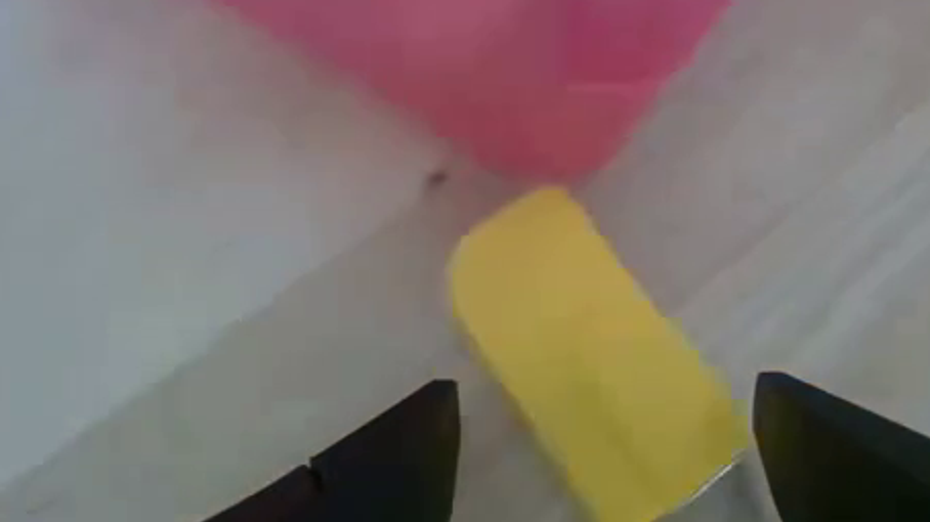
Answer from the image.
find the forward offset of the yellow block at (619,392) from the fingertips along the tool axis ~0.006 meters
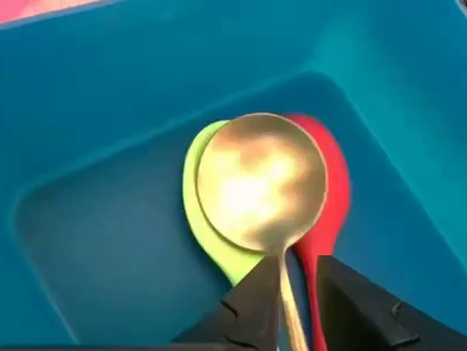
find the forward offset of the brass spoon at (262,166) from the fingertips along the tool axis ~0.032 meters
